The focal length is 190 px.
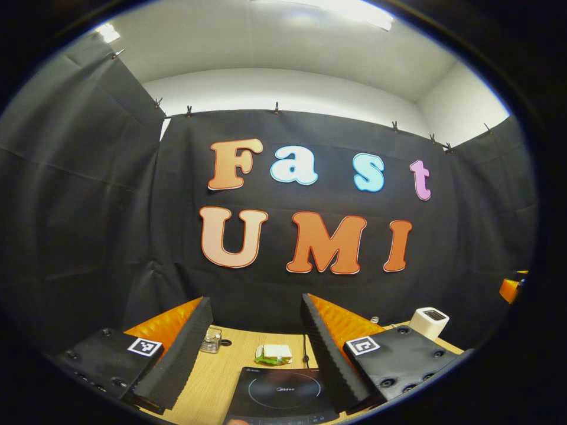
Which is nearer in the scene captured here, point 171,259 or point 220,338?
point 220,338

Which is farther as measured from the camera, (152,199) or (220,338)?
(152,199)

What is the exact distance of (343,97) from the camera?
1.01 m

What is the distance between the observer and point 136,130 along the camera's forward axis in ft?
1.89

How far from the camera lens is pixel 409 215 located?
85.2cm

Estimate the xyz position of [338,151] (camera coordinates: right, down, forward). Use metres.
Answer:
(0.282, -0.340, 0.867)

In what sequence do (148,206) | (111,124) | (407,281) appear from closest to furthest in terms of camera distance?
(111,124) → (148,206) → (407,281)

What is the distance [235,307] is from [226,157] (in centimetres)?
82.7

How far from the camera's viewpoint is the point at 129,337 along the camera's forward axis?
49mm

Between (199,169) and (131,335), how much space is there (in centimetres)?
90.9

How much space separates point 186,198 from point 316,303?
2.884 ft

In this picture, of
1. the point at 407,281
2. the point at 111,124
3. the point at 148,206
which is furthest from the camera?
the point at 407,281

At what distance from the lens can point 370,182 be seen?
846 mm

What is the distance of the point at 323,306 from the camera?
12.1 cm

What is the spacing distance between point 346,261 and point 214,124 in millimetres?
1027

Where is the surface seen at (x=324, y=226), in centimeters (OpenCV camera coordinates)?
(18.1, 7.1, 81.1)

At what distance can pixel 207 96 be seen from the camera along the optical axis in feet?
2.90

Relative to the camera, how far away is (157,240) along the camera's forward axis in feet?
2.46

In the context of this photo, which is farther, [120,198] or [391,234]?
[391,234]

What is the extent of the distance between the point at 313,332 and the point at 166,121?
1.18 meters

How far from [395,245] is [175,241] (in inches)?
43.37

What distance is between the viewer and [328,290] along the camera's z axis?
2.603ft

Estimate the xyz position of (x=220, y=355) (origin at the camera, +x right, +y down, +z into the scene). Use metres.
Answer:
(-0.199, 0.583, 0.464)
